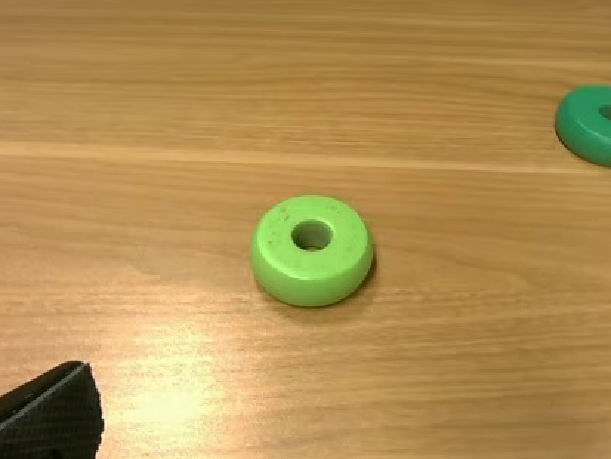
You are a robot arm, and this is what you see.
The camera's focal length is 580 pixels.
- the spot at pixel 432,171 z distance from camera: 30.2 centimeters
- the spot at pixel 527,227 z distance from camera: 27.5 centimeters
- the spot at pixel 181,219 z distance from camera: 27.8 centimeters
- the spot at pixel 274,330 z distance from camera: 23.8 centimeters
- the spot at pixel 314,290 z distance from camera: 23.4 centimeters
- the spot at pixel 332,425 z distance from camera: 21.2 centimeters
